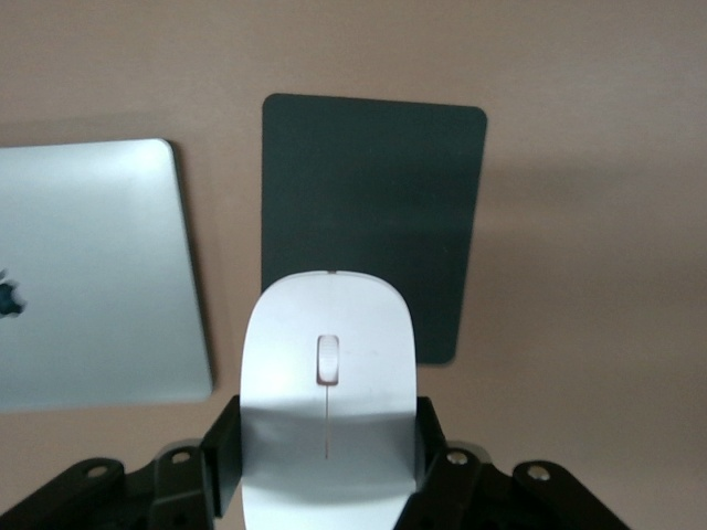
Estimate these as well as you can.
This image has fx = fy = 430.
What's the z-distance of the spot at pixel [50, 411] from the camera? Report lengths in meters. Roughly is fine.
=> 0.37 m
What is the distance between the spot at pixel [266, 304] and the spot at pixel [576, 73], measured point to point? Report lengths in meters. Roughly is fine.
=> 0.30 m
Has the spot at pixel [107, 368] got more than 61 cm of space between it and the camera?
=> No
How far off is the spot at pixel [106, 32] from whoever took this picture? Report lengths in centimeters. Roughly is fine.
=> 29 cm
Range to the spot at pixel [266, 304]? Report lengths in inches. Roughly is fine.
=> 5 in
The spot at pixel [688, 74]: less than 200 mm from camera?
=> No
